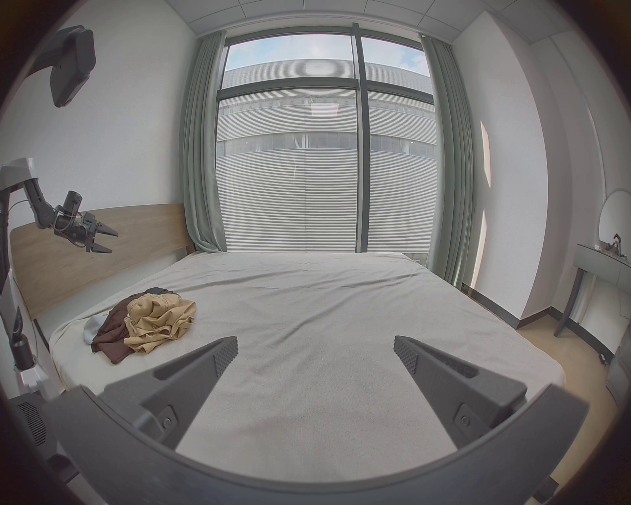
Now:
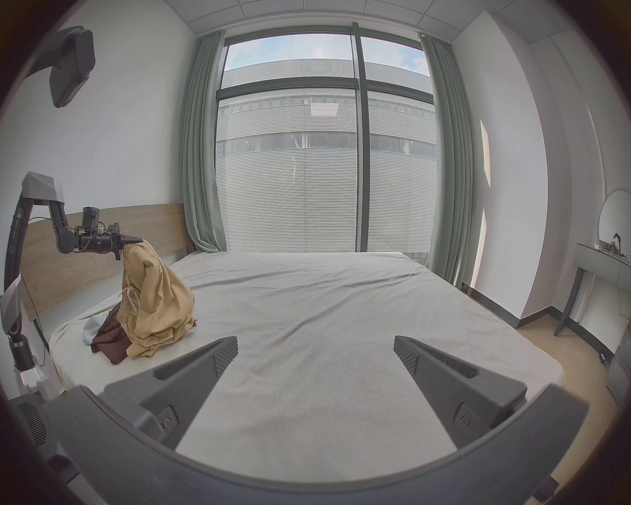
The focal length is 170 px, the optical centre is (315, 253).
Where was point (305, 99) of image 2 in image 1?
[306, 99]
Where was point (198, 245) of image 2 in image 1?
[199, 245]
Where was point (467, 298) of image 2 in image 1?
[467, 298]
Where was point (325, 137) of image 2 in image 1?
[325, 137]
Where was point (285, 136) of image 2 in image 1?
[285, 136]
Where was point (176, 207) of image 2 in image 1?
[177, 208]
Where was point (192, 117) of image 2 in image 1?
[192, 117]
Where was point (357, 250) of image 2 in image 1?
[357, 250]
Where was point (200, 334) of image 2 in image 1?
[200, 334]
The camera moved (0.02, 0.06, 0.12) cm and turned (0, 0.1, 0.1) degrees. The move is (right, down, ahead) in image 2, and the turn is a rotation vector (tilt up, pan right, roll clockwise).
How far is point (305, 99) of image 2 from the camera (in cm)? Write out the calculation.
In image 1: (306, 99)
Lens distortion: too large to triangulate
Estimated depth ~ 128.4 cm
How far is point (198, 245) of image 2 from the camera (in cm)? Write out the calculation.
In image 1: (199, 245)
Lens distortion: too large to triangulate
Estimated depth ~ 137.3 cm
